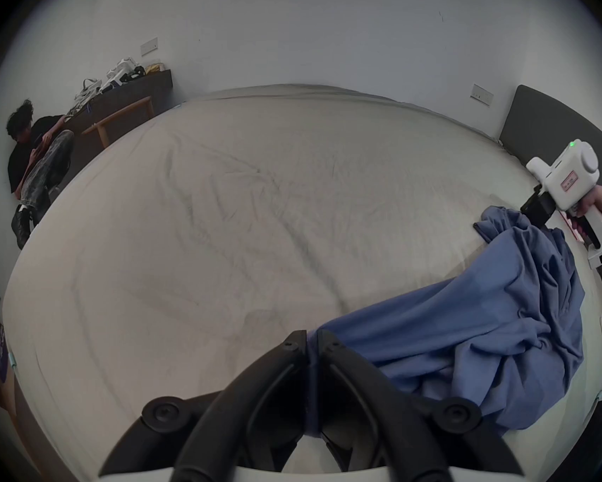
Query: What's the 3D distance the spot at (260, 218) to the spot at (251, 175)?
Result: I get 9.4 centimetres.
Query: Length of the straight line joining the spot at (327, 133) and the spot at (317, 262)?
Result: Approximately 33.5 centimetres.
Query: Judging from the image, how far is the spot at (454, 153) from the spot at (384, 253)?
Result: That's roughly 48.3 centimetres.
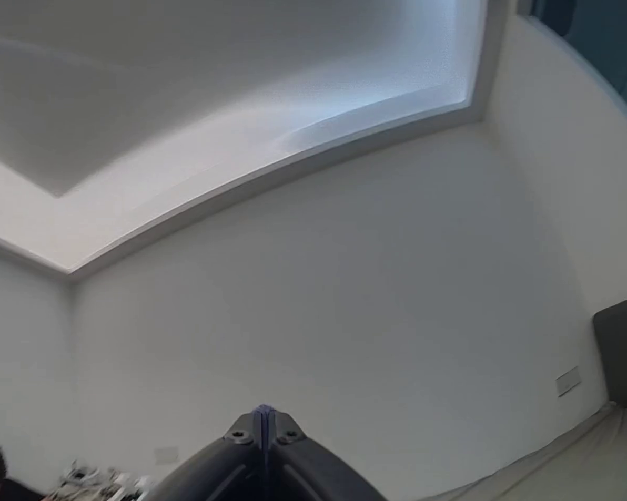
Query: What's the 3D distance the spot at (126, 236) to the spot at (361, 219)?
Result: I get 150.0 centimetres.
Query: Length of the straight line joining the spot at (387, 142) and the spot at (109, 321)?
Result: Approximately 214.4 centimetres.
Query: Judging from the image, how far is the spot at (420, 237) from the spot at (359, 382)?
Result: That's roughly 78.8 centimetres.
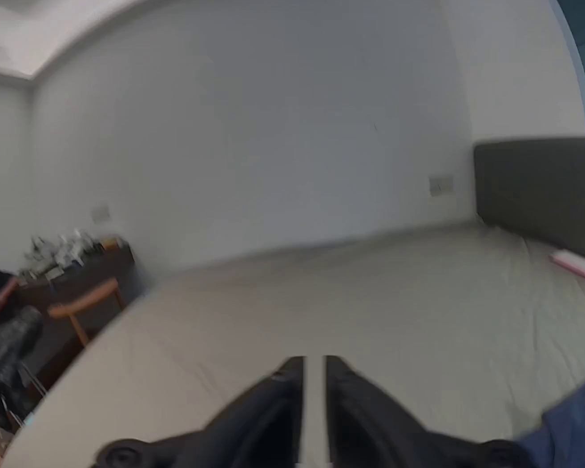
Query: What's the 3D distance the spot at (468, 306) to the spot at (507, 203)?
Result: I get 86.2 centimetres.
Query: Length of the straight line joining the spot at (314, 124) and the spot at (474, 198)?
Result: Approximately 110.6 centimetres.
Query: Judging from the image, how far is the spot at (187, 219) from the spot at (143, 176)?
Result: That's roughly 39.6 centimetres.
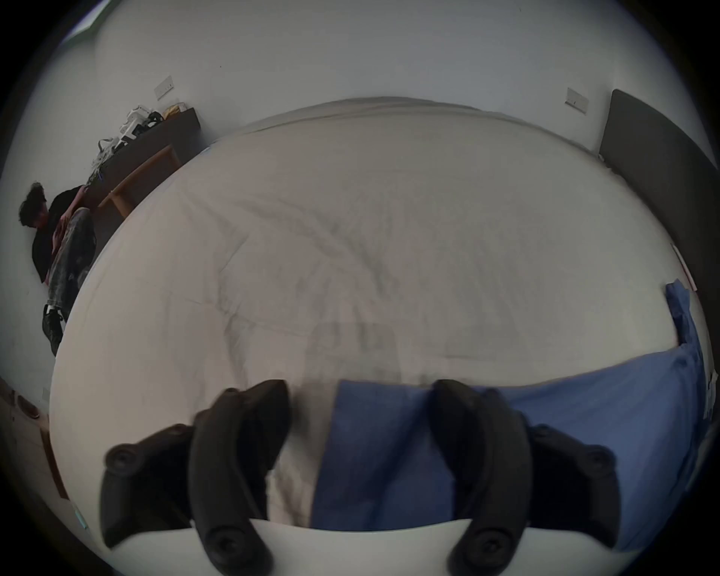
Query: What's the 3D distance the spot at (193, 301) to the spot at (359, 254)?
Result: I get 14.0 centimetres.
Query: Length of the straight line joining the spot at (452, 142) and the spot at (380, 392)?
Result: Approximately 39.4 centimetres.
Query: Judging from the image, how far is the spot at (460, 116) from the spot at (513, 324)?
Result: That's roughly 70.4 centimetres.
